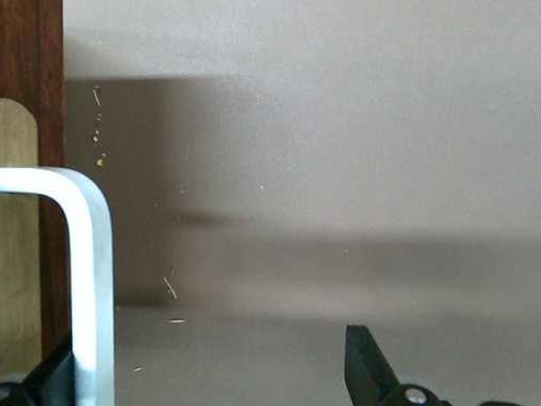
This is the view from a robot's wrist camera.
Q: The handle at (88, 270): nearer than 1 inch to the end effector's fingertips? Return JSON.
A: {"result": false}
